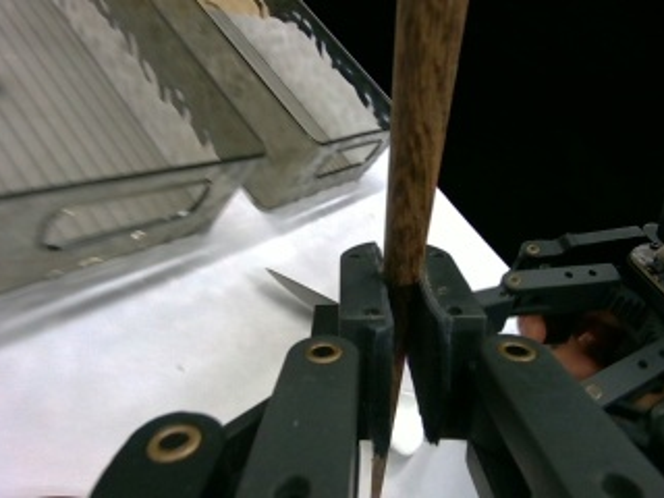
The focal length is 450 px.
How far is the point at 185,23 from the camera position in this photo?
1.070 ft

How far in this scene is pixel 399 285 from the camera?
0.091 m

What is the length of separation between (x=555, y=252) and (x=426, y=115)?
0.155 metres

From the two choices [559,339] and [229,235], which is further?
[229,235]

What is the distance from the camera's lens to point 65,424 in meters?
0.198

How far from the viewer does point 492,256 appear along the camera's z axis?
52.2 centimetres

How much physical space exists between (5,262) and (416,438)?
0.241m

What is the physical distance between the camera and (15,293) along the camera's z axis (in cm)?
21.6

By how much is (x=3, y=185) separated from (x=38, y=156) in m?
0.029

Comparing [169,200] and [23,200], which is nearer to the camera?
[23,200]

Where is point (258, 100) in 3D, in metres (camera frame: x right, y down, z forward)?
(-0.050, -0.102, 0.312)

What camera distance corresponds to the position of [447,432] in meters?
0.079

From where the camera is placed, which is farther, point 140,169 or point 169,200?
point 140,169

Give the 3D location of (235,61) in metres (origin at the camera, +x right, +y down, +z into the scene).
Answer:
(-0.066, -0.129, 0.311)

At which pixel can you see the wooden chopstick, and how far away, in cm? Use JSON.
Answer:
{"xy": [418, 135], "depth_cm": 7.1}

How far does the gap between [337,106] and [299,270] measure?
196 mm

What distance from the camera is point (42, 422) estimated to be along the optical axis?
0.194 metres

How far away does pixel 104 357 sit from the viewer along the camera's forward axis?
0.222 meters
